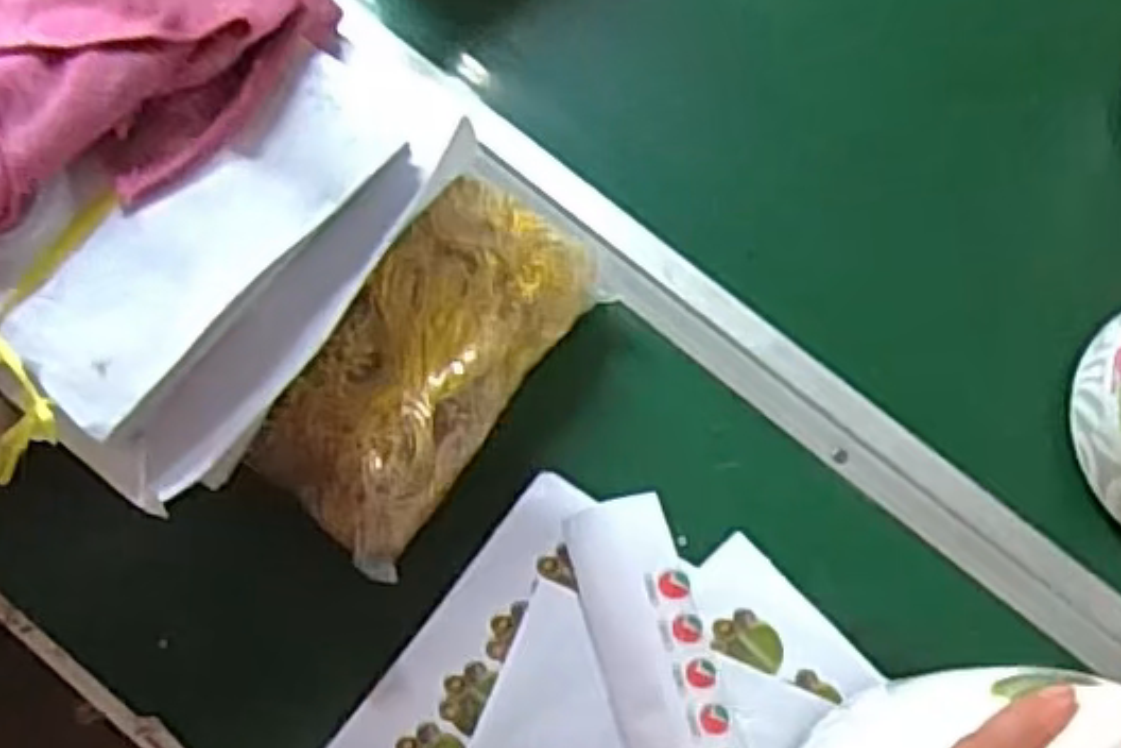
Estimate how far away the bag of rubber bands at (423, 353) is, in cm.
57.5
